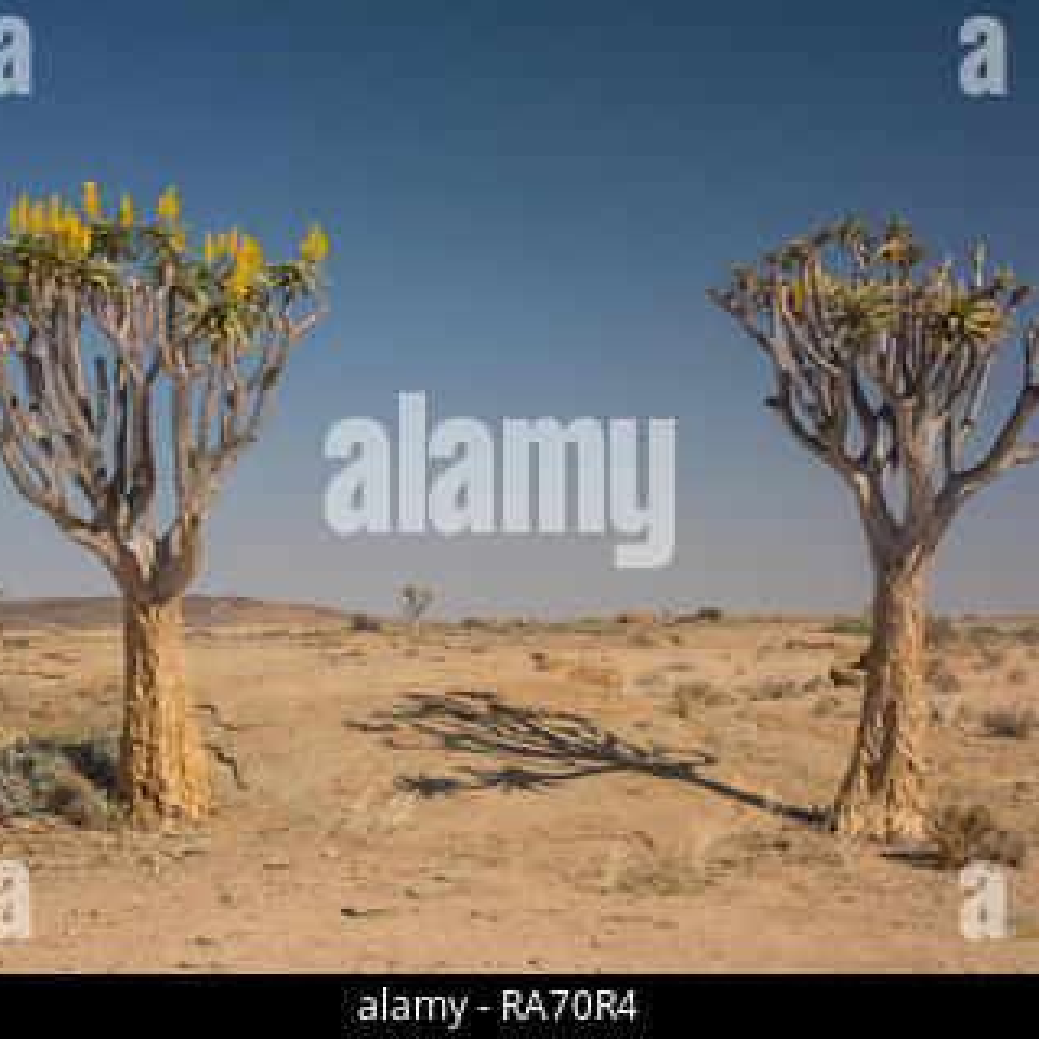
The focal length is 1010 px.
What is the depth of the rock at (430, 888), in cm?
791.4
